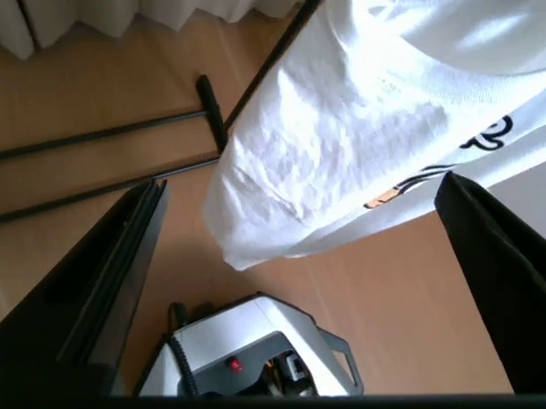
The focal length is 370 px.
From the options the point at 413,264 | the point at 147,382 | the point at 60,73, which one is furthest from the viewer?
the point at 413,264

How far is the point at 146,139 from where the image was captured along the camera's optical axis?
112.6 cm

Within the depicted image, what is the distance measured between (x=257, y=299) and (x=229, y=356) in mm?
148

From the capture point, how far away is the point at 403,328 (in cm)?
131.1

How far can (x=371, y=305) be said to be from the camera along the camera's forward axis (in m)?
1.29

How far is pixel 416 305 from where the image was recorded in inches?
53.46

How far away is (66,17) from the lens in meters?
1.01

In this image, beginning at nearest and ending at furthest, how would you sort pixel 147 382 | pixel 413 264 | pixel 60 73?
pixel 147 382 → pixel 60 73 → pixel 413 264

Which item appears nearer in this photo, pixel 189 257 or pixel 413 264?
pixel 189 257

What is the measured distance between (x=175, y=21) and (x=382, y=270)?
1.10 metres

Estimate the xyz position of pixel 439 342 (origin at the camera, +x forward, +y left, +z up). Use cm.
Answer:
(135.5, -61.6, -51.2)

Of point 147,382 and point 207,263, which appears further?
point 207,263

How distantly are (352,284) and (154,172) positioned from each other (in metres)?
0.76

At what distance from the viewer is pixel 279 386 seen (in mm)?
944

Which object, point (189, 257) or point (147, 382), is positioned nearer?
point (147, 382)

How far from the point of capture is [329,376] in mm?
899

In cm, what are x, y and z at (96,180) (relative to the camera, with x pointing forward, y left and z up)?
(104.9, 50.5, 7.0)

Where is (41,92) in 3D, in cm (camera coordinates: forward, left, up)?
(103.9, 65.7, 31.8)

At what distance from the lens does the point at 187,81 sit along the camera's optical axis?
1210mm

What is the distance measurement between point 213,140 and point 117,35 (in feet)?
1.38

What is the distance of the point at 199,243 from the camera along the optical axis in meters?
1.12

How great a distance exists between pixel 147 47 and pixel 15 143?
19.39 inches

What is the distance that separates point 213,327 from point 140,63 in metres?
0.84
